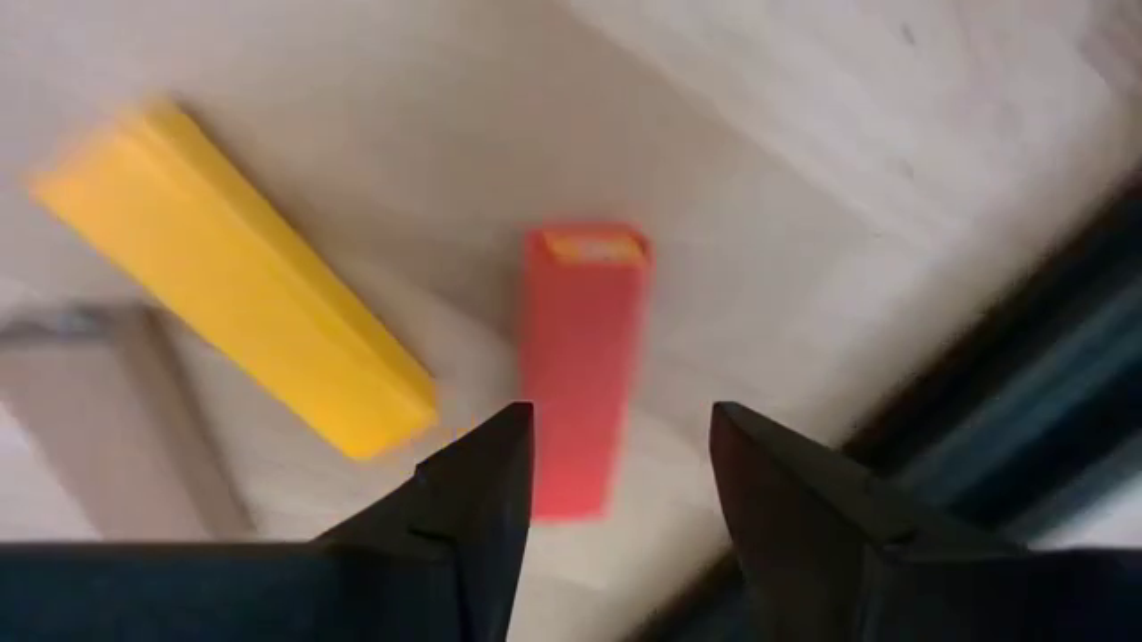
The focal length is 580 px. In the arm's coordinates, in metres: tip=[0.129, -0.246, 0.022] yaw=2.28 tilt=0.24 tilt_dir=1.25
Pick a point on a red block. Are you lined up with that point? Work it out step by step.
Red block: at (580, 364)
Going straight down, the gripper lands at: (617, 371)
Offset right in the picture ≈ -0.007 m
Offset up in the picture ≈ 0.002 m
Picture right, in the arm's axes = (cos(yaw), sin(yaw)) = (cos(2.28), sin(2.28)) = (-0.651, 0.759)
Picture up, in the arm's axes = (-sin(yaw), cos(yaw)) = (-0.759, -0.651)
Move = offset right × picture right + offset up × picture up = -0.007 × (-0.651, 0.759) + 0.002 × (-0.759, -0.651) = (0.003, -0.007) m
New position = tip + move = (0.129, -0.246) + (0.003, -0.007) = (0.132, -0.253) m
Length of the move = √(0.003² + (-0.007)²) = 0.008 m
Lined up (within 0.02 m)? 0.008 < 0.02, so yes
